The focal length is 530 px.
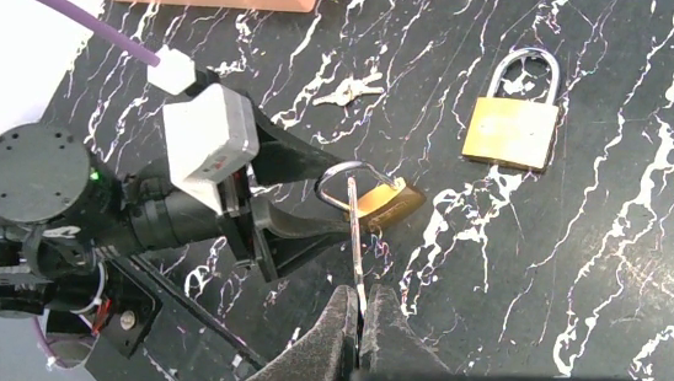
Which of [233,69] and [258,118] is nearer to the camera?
[258,118]

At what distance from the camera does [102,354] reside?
23.21 inches

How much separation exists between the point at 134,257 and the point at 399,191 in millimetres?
338

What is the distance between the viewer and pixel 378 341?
9.6cm

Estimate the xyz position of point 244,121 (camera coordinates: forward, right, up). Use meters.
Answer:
(0.316, -0.052, 0.039)

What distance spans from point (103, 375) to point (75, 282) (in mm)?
106

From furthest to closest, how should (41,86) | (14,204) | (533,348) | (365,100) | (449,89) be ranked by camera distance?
(41,86) > (365,100) > (449,89) > (533,348) > (14,204)

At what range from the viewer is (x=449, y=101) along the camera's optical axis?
0.461 meters

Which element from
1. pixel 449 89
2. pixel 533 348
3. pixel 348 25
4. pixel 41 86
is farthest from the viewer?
pixel 41 86

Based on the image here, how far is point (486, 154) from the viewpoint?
1.360ft

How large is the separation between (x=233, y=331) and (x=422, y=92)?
11.16 inches

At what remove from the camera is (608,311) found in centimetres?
35.2

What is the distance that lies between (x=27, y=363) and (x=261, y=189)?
372 millimetres

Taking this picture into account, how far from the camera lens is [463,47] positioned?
46.8 centimetres

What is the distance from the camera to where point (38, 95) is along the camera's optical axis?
787 millimetres

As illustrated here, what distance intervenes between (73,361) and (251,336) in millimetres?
247

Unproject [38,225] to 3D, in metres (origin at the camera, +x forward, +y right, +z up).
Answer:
(0.310, -0.163, -0.020)

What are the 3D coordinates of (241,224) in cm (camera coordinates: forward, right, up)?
(36.9, -6.3, -2.3)

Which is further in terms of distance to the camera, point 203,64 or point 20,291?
point 203,64

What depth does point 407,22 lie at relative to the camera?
0.505m

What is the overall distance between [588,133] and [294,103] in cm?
28.2

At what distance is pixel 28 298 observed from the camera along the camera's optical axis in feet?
1.698

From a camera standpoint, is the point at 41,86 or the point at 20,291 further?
the point at 41,86
